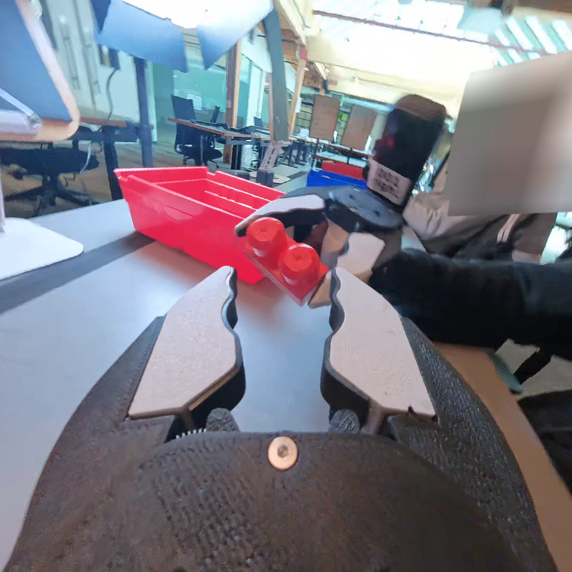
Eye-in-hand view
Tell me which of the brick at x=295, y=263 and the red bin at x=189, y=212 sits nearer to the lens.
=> Going with the brick.
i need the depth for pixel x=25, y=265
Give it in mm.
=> Close to 302 millimetres.
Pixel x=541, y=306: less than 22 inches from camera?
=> yes
